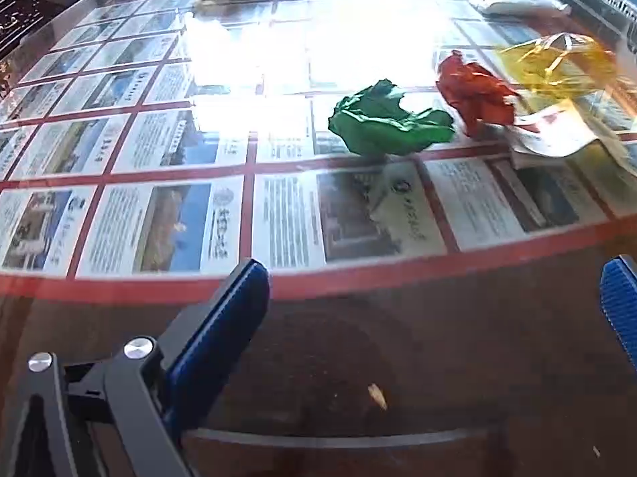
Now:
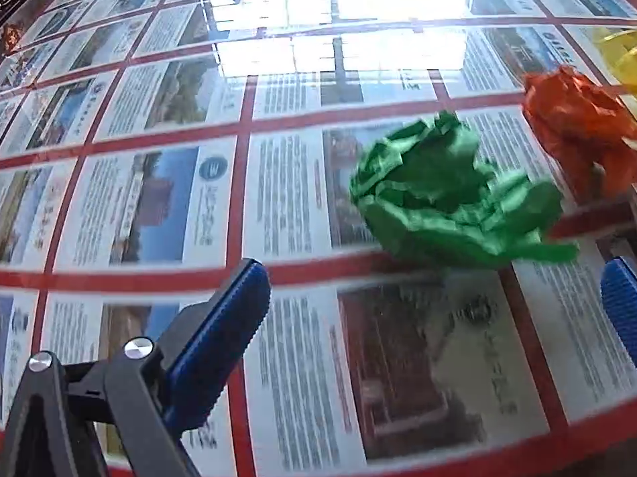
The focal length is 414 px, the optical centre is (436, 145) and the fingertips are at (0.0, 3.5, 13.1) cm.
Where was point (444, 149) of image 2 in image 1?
[383, 96]
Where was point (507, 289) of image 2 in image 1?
[421, 176]
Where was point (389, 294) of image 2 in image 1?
[348, 177]
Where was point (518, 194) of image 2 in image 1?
[424, 114]
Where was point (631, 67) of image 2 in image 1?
[520, 66]
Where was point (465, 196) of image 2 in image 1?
[395, 116]
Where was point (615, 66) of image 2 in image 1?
[511, 69]
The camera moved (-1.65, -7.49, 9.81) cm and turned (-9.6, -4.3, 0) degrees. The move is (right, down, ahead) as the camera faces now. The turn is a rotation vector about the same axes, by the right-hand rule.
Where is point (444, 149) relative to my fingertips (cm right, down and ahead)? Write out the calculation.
Match in image 1: (383, 96)
Lens distortion: small
Corrected for the turn = (383, 96) rotated by (9.6, 4.3, 0) degrees = (413, 24)
Parallax in y = 24 - 149 = -125 px
Pixels from centre = 24 - 145 = -121 px
Depth = (focal length * move down - pixels from centre * move ahead) / parallax = (414 * (-7.49) - (-121) * 9.81) / (-125) = (-3100.86 - (-1187.01)) / (-125) = -1913.85 / (-125) = 15.3 cm
Right of the camera = (x - centre x) * depth / focal length = (444 - 436) * 15.3 / 414 = 0.3 cm
Down from the camera = (y - centre y) * depth / focal length = (149 - 145) * 15.3 / 414 = 0.1 cm
Offset = (right, down, depth) - fingertips = (0.3, 0.1, 15.3) - (0.0, 3.5, 13.1) = (0.3, -3.4, 2.2) cm
If I closed now, would that point be between the fingertips? no
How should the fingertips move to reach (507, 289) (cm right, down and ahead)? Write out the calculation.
Match in image 1: (421, 176)
Lens distortion: small
Corrected for the turn = (421, 176) rotated by (9.6, 4.3, 0) degrees = (452, 106)
Parallax in y = 106 - 289 = -183 px
Pixels from centre = 106 - 145 = -39 px
Depth = (focal length * move down - pixels from centre * move ahead) / parallax = (414 * (-7.49) - (-39) * 9.81) / (-183) = (-3100.86 - (-382.59)) / (-183) = -2718.27 / (-183) = 14.9 cm
Right of the camera ≈ 2.7 cm
Down from the camera ≈ 5.4 cm
Offset = (right, down, depth) - fingertips = (2.7, 5.4, 14.9) - (0.0, 3.5, 13.1) = (2.7, 1.9, 1.8) cm
If I closed now, would that point be between the fingertips? no
